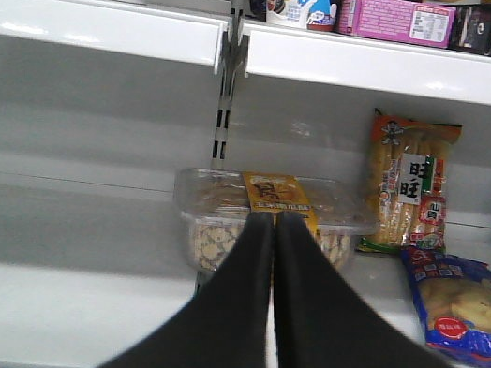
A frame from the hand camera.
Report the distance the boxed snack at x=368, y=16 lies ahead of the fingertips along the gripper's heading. 11.6 inches
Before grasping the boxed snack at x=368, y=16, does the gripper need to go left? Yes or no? no
